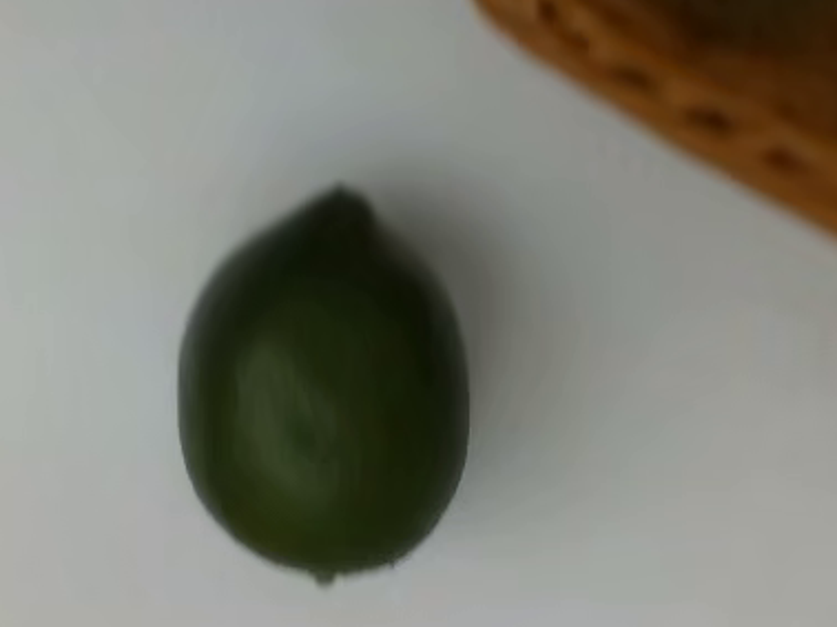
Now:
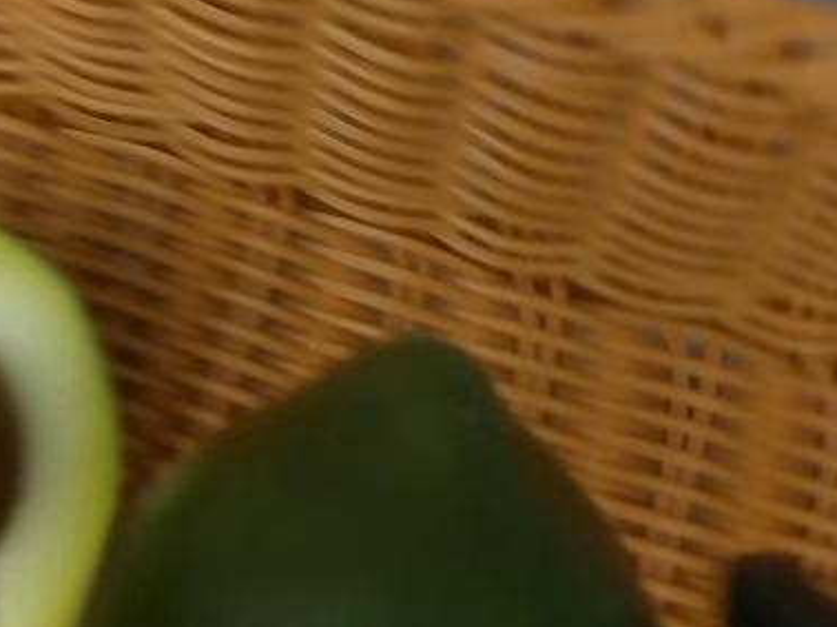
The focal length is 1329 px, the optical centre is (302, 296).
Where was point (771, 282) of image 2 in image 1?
out of view
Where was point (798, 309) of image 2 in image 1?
out of view
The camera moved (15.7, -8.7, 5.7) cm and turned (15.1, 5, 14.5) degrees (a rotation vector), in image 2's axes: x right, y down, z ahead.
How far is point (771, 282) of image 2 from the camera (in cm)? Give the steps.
In image 1: out of view, so can't triangulate
Estimated depth ≈ 24.1 cm
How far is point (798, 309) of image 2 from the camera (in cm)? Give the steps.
In image 1: out of view, so can't triangulate
Estimated depth ≈ 24.4 cm
